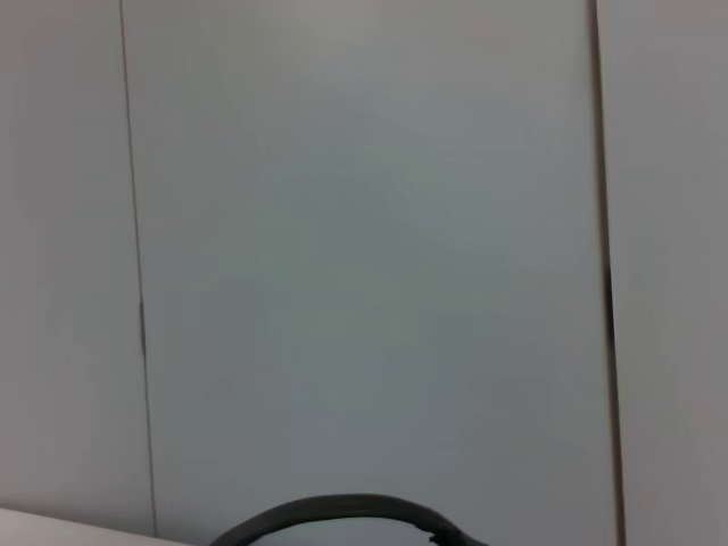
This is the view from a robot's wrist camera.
* **range to the spot at pixel (x=399, y=247) (mm):** 469
* **camera-to-spot at pixel (x=71, y=64) distance (mm):** 610
* **shallower of the spot at pixel (x=411, y=375) and the spot at pixel (x=660, y=324):** spot at pixel (x=660, y=324)
* **the spot at pixel (x=601, y=313) camera distance (mm):** 407
* **the spot at pixel (x=338, y=391) depth (from camera) (mm):** 501
* **the spot at pixel (x=338, y=391)–the spot at pixel (x=660, y=324) distance (mm):** 224
* **depth to the spot at pixel (x=282, y=26) (mm):** 506
